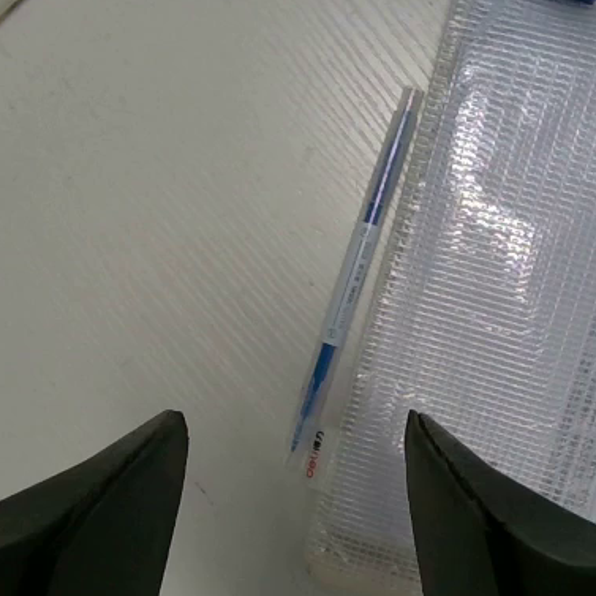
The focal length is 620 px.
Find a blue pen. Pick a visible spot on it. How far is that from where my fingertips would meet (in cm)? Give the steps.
Where the fingertips would meet: pixel (295, 427), depth: about 14.9 cm
Blue pen: pixel (403, 124), depth: about 23.6 cm
Forward = object depth - fingertip depth = 23.6 - 14.9 = 8.7 cm
Right of the fingertips: about 3.8 cm
Down from the fingertips: about -10.6 cm
Straight-line distance = sqrt(forward^2 + right^2 + down^2) = sqrt(8.7^2 + 3.8^2 + (-10.6)^2) = 14.2 cm
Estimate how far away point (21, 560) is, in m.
0.069
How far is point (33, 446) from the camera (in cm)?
27.1
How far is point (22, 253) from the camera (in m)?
0.262
